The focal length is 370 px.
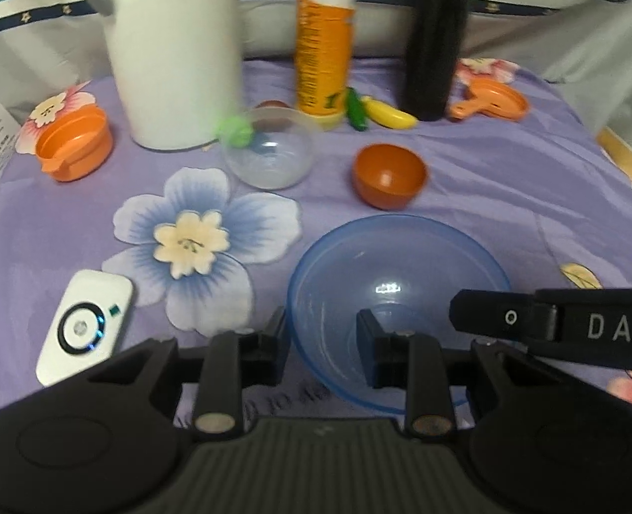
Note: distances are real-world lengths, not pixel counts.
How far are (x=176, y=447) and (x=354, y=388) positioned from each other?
0.099 meters

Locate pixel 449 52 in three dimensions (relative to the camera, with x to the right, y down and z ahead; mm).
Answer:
(146, -220, 338)

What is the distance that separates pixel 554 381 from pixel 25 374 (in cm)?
32.4

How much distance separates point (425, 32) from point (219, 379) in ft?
1.263

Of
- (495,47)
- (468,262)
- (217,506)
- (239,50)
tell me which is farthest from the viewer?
(495,47)

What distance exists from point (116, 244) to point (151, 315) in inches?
3.19

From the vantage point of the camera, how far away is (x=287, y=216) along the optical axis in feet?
1.022

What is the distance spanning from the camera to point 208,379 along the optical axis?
77 mm

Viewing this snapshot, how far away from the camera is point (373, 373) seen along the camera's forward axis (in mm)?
106

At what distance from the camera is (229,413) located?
0.213 feet

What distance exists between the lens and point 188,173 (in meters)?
0.339

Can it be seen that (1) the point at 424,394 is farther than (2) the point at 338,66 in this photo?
No

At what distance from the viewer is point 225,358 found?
8.7 centimetres

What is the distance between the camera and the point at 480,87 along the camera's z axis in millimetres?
454

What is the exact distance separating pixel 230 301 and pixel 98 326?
10.1 centimetres

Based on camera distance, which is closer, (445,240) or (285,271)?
(445,240)

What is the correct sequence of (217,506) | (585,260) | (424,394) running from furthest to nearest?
(585,260) > (424,394) > (217,506)

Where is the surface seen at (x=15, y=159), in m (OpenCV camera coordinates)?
(-0.379, -0.113, 0.337)

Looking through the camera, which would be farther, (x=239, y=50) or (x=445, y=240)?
(x=239, y=50)

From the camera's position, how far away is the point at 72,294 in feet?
0.788

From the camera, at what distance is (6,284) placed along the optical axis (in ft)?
0.834

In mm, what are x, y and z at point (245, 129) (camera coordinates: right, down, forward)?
(-70, -125, 346)

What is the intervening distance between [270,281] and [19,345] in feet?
0.732
